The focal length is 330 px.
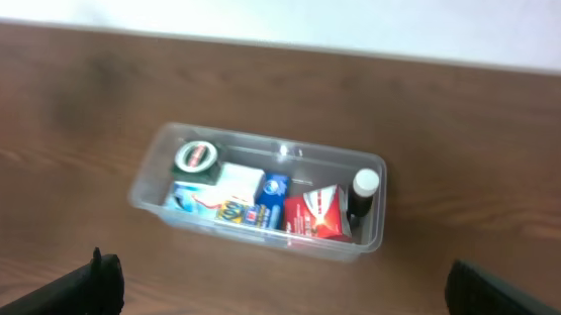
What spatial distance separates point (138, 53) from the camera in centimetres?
71.3

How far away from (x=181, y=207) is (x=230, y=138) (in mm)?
127

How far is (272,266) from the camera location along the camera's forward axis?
1.518 feet

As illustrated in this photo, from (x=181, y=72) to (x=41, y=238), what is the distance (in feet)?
1.259

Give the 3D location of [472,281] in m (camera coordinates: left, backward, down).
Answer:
(-0.049, -0.082, 0.032)

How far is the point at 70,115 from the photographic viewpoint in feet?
2.056

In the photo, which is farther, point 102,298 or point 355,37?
point 355,37

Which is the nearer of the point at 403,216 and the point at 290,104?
the point at 403,216

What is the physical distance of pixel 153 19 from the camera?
0.697 meters

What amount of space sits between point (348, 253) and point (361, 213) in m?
0.057

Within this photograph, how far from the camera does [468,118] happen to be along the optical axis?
586mm

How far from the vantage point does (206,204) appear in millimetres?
473

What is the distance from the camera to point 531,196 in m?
0.501

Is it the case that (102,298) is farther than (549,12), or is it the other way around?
(549,12)

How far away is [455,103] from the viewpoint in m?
0.606

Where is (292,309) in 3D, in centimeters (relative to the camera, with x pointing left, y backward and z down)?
(-1.6, -43.1, 20.2)

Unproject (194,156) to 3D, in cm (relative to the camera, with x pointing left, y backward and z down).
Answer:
(12.2, -46.9, -0.1)

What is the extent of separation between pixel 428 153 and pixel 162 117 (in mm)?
479

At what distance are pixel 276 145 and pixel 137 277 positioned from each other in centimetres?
27.1

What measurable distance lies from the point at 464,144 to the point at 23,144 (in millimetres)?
782

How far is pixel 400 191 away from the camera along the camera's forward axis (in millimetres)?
515

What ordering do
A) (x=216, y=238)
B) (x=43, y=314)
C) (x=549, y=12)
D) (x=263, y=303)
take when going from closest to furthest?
(x=43, y=314)
(x=263, y=303)
(x=216, y=238)
(x=549, y=12)

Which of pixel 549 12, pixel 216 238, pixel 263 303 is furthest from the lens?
pixel 549 12
